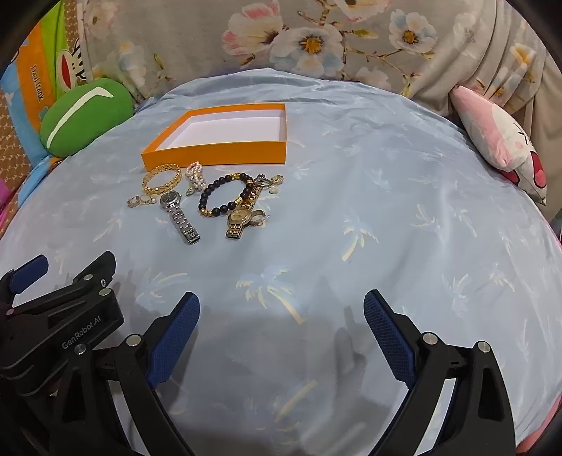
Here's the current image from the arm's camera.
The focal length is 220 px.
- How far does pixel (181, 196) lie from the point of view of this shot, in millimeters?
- 226 millimeters
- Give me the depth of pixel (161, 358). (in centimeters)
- 6.5 centimeters
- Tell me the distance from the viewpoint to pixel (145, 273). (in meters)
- 0.157 meters
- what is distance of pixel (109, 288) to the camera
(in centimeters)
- 8.1 centimeters
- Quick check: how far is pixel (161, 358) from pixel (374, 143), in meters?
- 0.394 meters
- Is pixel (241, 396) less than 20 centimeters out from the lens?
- yes
